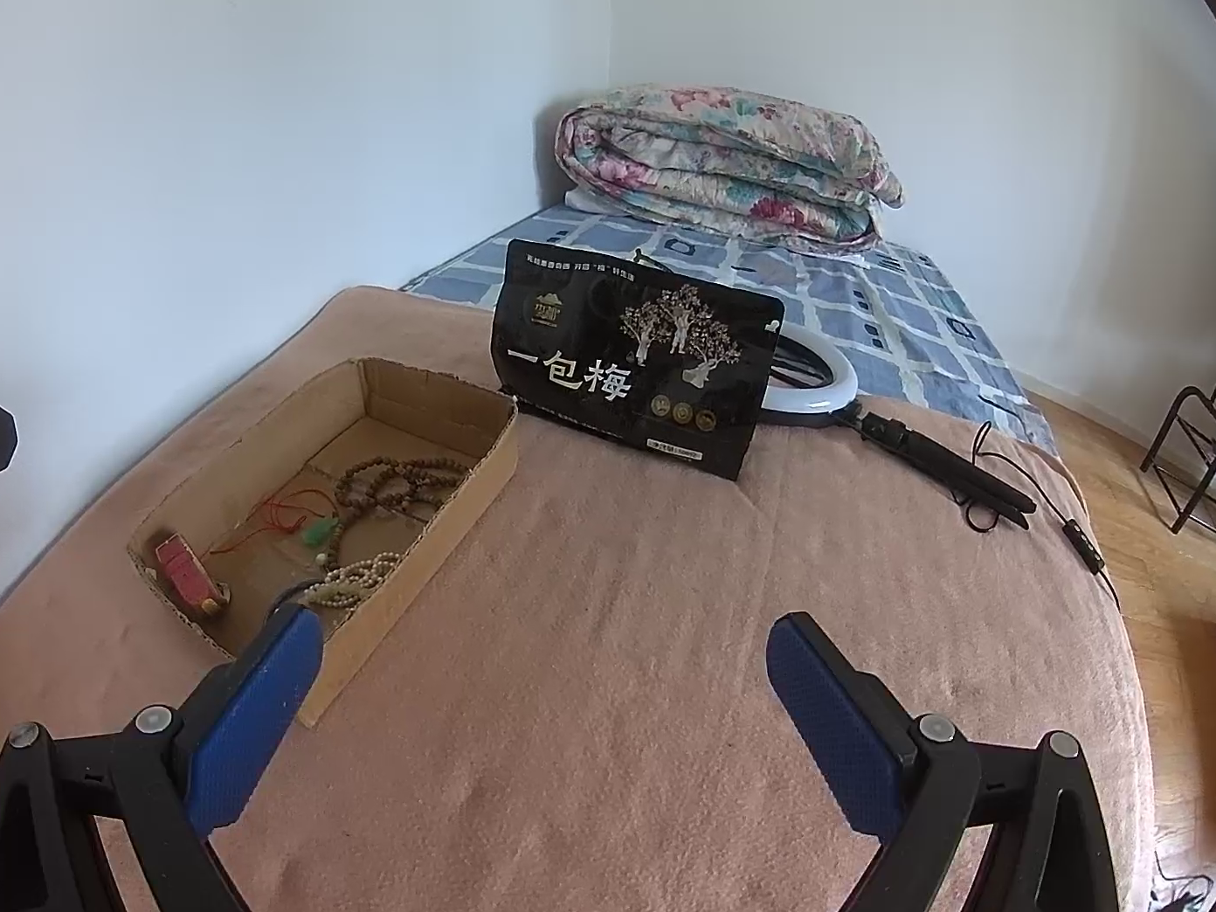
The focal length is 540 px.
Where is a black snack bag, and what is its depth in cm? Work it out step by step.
Location: (639, 355)
Endpoints: (606, 436), (650, 265)
Apparent span = √((650 − 606)² + (436 − 265)²) = 177 px
True span ≈ 14.5 cm
Distance from the camera = focal length × true span / apparent span = 540 × 14.5 / 177 = 44.2 cm
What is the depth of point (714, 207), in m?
1.008
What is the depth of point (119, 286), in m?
0.366
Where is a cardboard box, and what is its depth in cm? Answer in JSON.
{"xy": [358, 410], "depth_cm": 46.1}
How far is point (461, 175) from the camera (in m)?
0.835
